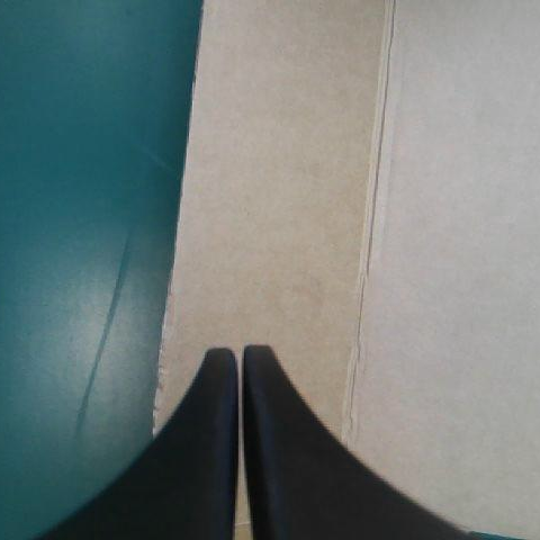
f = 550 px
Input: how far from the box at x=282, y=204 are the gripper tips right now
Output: 15.3 centimeters
